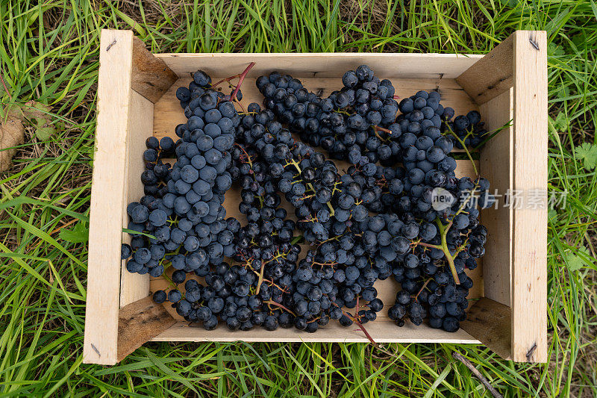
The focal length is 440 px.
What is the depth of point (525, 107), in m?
0.454
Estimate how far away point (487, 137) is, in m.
0.555
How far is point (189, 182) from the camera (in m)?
0.484
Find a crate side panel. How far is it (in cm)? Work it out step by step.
Location: (107, 198)
Edge pixels: (98, 361), (116, 32)
Apparent span = sqrt((116 - 98)^2 + (361 - 32)^2) = 329 px
Real span ≈ 32.9 cm
Depth = focal length * real span / apparent span = 440 * 32.9 / 329 = 44.0 cm
